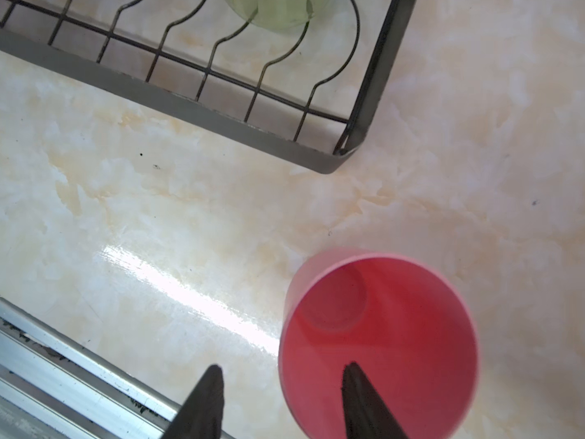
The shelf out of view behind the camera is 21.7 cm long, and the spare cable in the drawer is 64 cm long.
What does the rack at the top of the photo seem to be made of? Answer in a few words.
Dark metal wire and strips
i need the depth for pixel (159, 145)
Give it in millimetres.
Roughly 207 millimetres.
Can you tell how far the pale marbled desk at pixel (144, 214) is from the camera, in millimetres?
Around 206 millimetres.
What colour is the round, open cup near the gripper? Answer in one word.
Pink
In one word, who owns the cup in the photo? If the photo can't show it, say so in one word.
Unknown
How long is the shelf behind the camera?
The shelf behind the camera is 21.7 cm long.
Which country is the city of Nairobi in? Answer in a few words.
Kenya, in East Africa
